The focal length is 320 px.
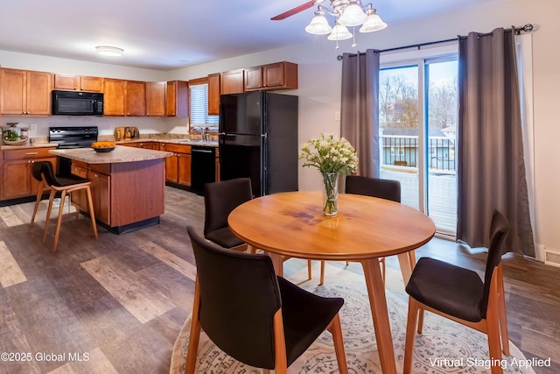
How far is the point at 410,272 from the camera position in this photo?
6.96 feet

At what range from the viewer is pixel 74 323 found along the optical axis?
80.5 inches

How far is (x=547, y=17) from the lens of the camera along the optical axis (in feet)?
9.32

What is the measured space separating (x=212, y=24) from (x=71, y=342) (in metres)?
3.48

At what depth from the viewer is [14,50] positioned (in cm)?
530

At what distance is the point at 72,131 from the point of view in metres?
6.00

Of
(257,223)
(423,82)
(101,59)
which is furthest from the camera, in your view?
(101,59)

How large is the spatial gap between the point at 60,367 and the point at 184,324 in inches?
25.3

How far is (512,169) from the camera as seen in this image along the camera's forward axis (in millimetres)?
3018

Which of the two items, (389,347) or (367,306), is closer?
(389,347)

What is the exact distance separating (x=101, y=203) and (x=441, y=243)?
12.5 ft

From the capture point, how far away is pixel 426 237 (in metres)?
1.50

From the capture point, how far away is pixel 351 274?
8.98 feet

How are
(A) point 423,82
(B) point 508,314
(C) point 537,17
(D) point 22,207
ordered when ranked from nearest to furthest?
1. (B) point 508,314
2. (C) point 537,17
3. (A) point 423,82
4. (D) point 22,207

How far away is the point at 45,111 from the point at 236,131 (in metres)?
3.40

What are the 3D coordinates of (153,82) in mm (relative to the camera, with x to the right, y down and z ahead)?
(-2657, -2188, 6820)

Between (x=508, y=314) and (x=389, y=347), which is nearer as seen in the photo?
(x=389, y=347)

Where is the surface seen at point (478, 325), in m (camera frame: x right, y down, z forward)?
(0.85, 0.59, 1.40)

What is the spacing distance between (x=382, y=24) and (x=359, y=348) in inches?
78.1

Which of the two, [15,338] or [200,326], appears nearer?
[200,326]

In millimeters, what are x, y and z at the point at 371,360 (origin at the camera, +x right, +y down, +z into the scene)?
(486, 921, 1725)

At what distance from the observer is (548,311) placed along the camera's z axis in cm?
217

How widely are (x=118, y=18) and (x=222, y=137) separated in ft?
6.79
